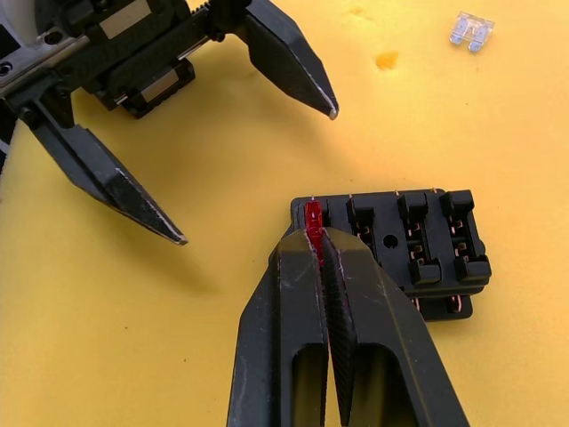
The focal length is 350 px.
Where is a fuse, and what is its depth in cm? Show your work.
Position in the image: (473, 28)
Endpoints: (454, 27), (487, 38)
Size in pixels = √((487 - 454)² + (38 - 27)²) = 35 px
Real size ≈ 1.7 cm
Depth = focal length · real size / size in pixels = 350 · 1.7 / 35 = 17.0 cm
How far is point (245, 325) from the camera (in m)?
0.065
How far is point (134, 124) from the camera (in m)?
0.161
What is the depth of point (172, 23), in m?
0.143
